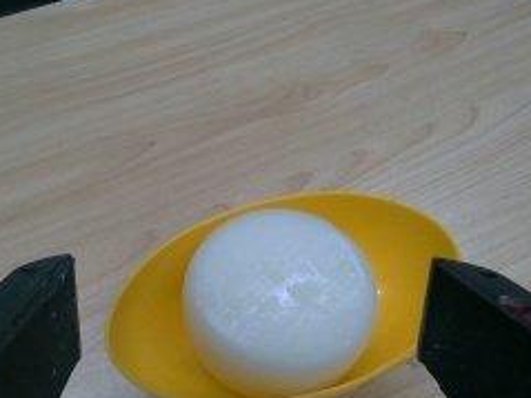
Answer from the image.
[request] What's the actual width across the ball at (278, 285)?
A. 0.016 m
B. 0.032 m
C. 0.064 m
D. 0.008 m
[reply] C.
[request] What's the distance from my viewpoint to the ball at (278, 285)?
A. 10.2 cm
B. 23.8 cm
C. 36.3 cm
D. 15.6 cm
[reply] D.
